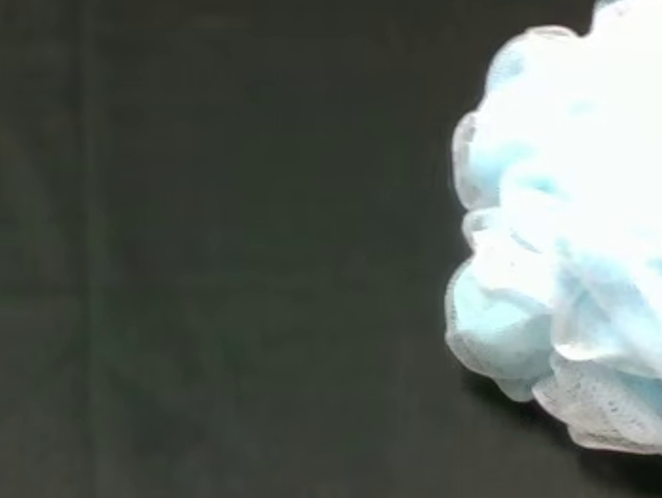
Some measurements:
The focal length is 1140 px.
The range from the camera to the surface at (400, 207) is 408 millimetres.
Depth-wise, the surface at (350, 53) exceeds the surface at (558, 249) by 131 millimetres.
The surface at (430, 462) has a depth from the camera of 357 millimetres.
Checking the surface at (339, 266) against the surface at (600, 288), the one with less depth is the surface at (600, 288).
The camera's distance to the surface at (267, 445) comes out to 355 millimetres.
Going straight from the surface at (350, 53) to the surface at (430, 462) covers 168 millimetres.
